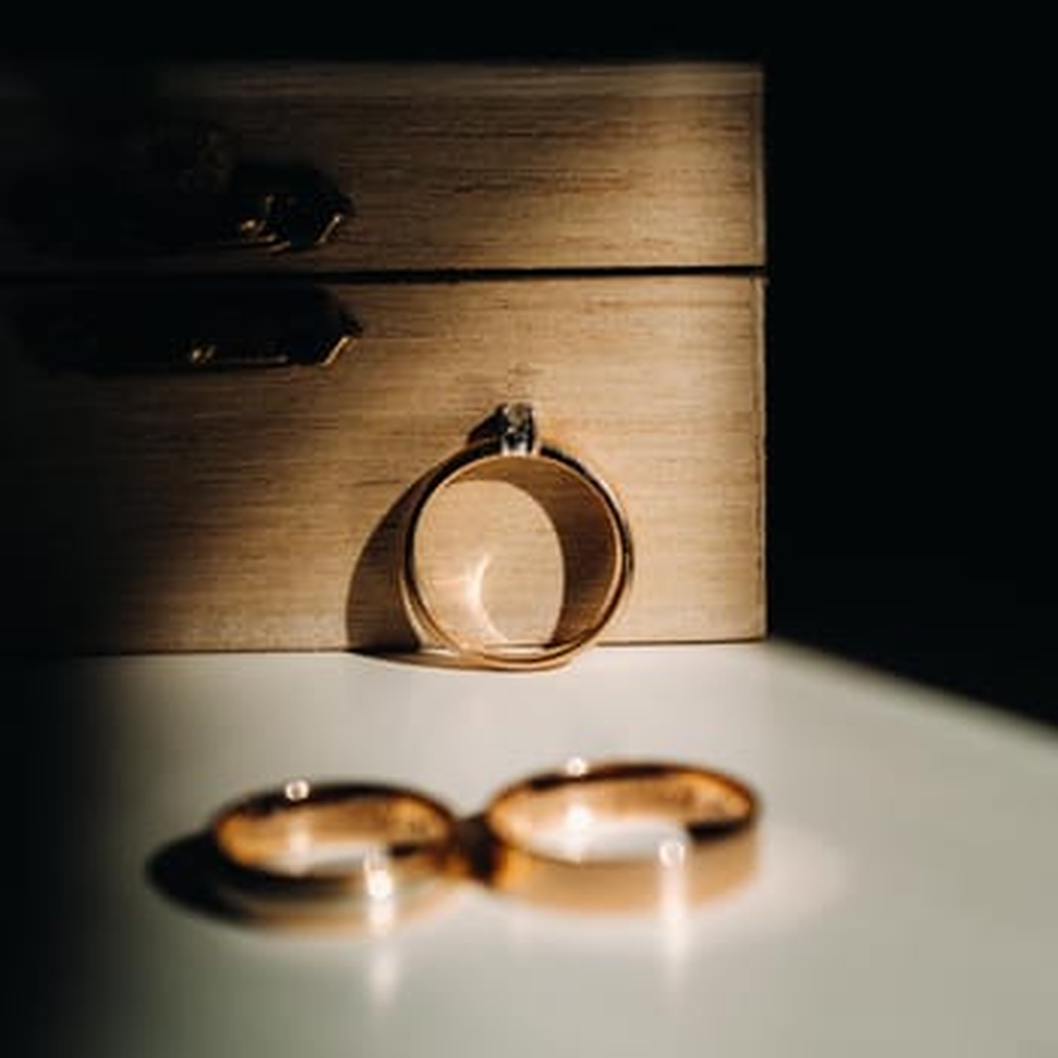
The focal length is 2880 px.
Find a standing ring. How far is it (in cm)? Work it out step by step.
Pixel: (572, 533)
Edge pixels: (464, 663), (563, 451)
Size in pixels = √((563 − 464)² + (663 − 451)²) = 234 px
Physical size ≈ 2.2 cm
Depth = focal length × physical size ÷ size in pixels = 2880 × 2.2 ÷ 234 = 27.1 cm
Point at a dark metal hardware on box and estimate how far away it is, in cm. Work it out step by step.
Pixel: (176, 201)
Edge pixels: (13, 204), (349, 201)
Size in pixels = √((349 − 13)² + (204 − 201)²) = 336 px
Physical size ≈ 3.0 cm
Depth = focal length × physical size ÷ size in pixels = 2880 × 3.0 ÷ 336 = 25.7 cm
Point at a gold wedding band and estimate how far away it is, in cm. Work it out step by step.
Pixel: (621, 835)
Edge pixels: (491, 841), (754, 829)
Size in pixels = √((754 − 491)² + (841 − 829)²) = 263 px
Physical size ≈ 2.1 cm
Depth = focal length × physical size ÷ size in pixels = 2880 × 2.1 ÷ 263 = 23.0 cm
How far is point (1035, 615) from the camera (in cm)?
27.8
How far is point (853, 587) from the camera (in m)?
0.29
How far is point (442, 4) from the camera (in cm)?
27.3
